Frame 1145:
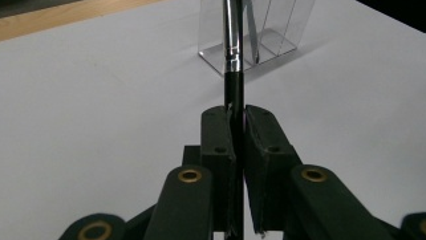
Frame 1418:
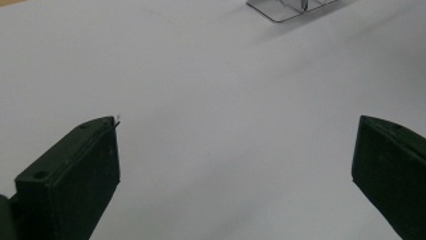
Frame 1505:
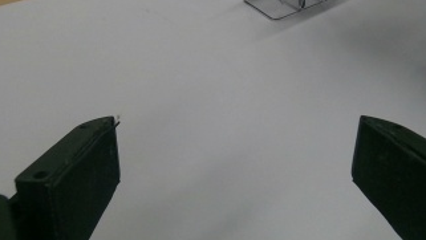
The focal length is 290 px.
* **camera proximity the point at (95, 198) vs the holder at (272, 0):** point at (95, 198)
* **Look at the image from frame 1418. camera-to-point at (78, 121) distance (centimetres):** 22.4
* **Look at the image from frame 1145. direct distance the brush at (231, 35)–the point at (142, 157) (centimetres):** 17.6
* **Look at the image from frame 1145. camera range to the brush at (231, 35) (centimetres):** 9.2
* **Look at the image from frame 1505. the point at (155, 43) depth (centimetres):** 29.3
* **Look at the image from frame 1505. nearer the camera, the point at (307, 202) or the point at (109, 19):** point at (307, 202)
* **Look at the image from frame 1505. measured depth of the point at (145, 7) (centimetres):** 33.4
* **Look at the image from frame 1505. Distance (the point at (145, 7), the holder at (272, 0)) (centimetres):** 14.8
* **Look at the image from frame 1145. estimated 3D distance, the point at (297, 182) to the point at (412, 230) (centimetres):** 2.3
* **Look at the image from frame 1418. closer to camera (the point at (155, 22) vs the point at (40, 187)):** point at (40, 187)
